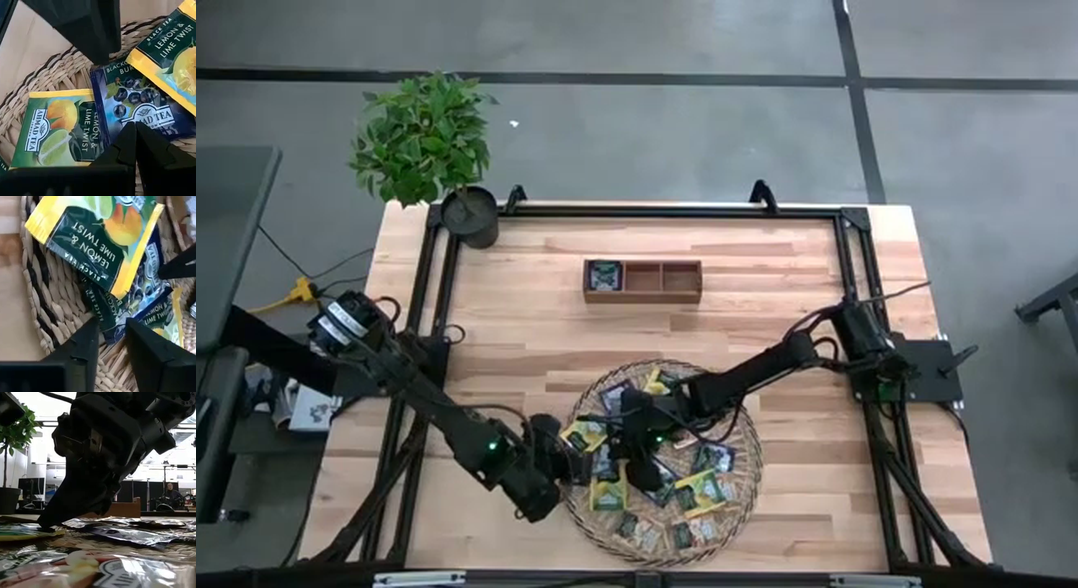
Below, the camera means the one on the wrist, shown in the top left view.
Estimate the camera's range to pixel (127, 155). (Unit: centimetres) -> 6.4 cm
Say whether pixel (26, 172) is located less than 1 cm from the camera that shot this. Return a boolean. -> false
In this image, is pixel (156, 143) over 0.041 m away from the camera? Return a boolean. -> true
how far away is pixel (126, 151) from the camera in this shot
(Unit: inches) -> 2.6 in
